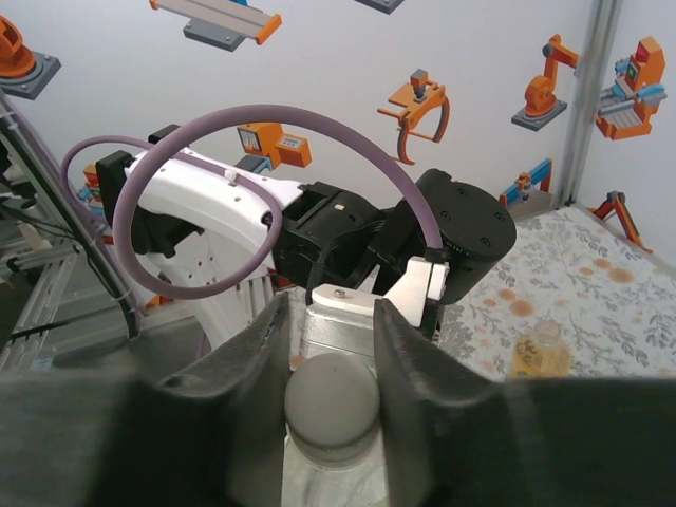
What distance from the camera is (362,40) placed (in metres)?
0.698

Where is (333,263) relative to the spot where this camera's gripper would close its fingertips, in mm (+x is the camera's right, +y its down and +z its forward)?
(-3, -11, 142)

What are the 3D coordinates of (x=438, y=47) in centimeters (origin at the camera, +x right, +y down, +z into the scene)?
(17.6, -36.5, 73.4)

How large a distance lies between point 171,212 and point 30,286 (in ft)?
3.053

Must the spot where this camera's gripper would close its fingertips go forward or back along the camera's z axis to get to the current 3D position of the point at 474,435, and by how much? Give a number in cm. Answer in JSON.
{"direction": "back", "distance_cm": 10.0}

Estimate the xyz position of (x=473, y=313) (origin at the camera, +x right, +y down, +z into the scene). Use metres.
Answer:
(0.244, 0.112, 0.757)

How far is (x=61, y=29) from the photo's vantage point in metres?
0.592

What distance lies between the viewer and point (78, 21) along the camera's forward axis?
59.2 centimetres

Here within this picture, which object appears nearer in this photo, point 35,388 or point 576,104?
point 35,388

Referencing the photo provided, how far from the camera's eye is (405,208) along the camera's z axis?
24.2 centimetres

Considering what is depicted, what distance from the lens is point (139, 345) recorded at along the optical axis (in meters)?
0.834

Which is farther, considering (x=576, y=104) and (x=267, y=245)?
(x=576, y=104)

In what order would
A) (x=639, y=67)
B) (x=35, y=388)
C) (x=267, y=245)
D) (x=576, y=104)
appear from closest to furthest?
(x=35, y=388), (x=267, y=245), (x=639, y=67), (x=576, y=104)

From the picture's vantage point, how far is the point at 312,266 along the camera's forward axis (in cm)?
27.9

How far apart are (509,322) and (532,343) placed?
0.274 metres

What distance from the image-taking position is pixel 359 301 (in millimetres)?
195

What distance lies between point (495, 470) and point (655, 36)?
91.7 centimetres

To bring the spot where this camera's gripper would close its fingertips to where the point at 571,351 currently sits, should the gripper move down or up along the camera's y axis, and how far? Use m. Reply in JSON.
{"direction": "down", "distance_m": 0.141}

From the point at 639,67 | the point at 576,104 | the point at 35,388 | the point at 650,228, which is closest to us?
the point at 35,388

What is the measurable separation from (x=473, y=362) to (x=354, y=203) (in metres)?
0.462

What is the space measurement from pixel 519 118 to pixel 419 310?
2.685 feet

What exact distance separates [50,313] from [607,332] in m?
1.151

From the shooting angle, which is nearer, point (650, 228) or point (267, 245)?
point (267, 245)

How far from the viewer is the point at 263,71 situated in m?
0.690

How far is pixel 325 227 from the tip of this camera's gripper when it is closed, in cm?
15.9

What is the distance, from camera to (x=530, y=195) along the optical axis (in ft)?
3.270

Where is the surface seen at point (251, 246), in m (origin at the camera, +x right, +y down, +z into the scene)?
(-0.072, -0.004, 0.342)
